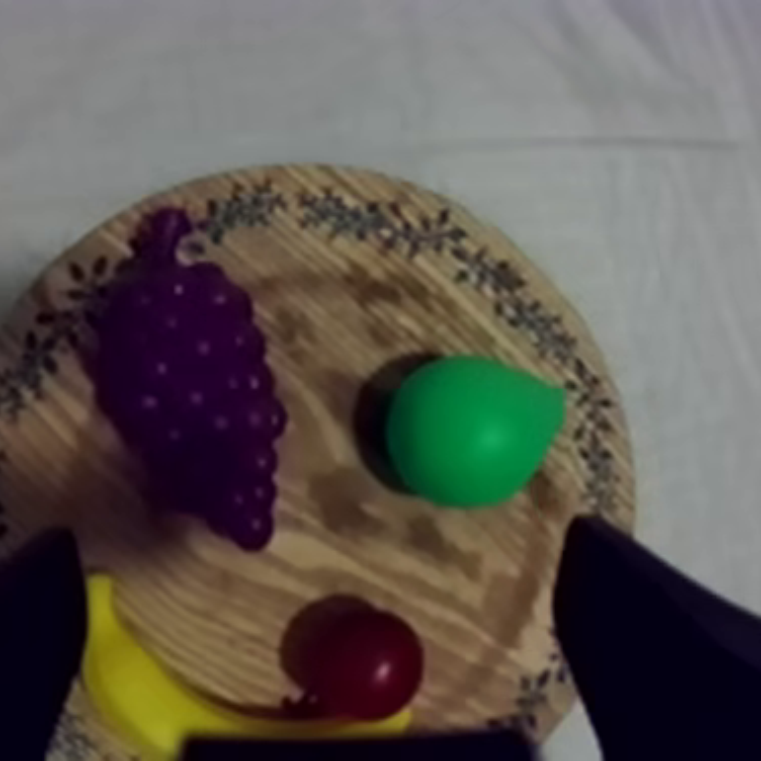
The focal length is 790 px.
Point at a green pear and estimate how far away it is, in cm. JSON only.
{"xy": [472, 428], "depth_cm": 30.9}
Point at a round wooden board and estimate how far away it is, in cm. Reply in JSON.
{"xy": [332, 225], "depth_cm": 35.2}
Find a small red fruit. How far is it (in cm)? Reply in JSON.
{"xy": [359, 658], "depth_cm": 30.5}
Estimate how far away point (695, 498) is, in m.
0.403
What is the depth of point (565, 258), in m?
0.393
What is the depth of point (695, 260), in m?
0.416
